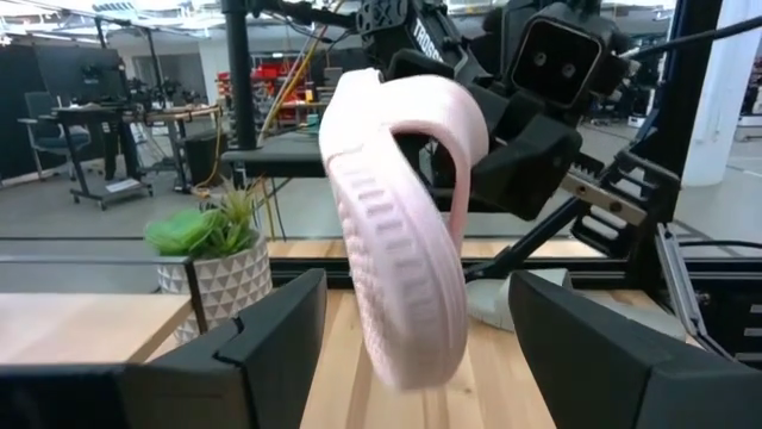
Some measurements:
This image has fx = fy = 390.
The left/right gap between the gripper fingers and the slide @ (399,227) measures 0.6 centimeters left.
Only counting the approach direction, the slide @ (399,227) is forward of the fingertip plane by 1.4 centimeters.
For the jaws to point directly at the slide @ (399,227), the camera frame direction is up.
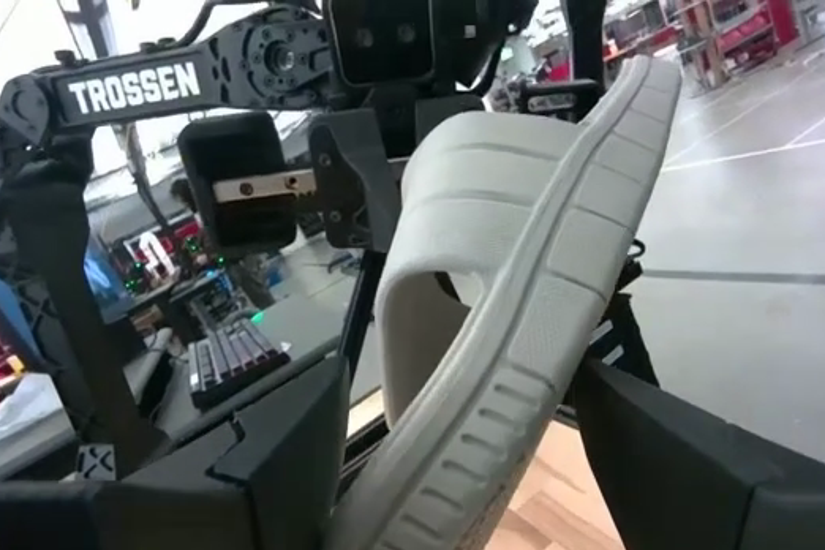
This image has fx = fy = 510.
The left/right gap between the gripper fingers and the foam @ (541,301) measures 1.1 centimeters right.
For the jaws to point directly at the foam @ (541,301), the camera frame direction is up.
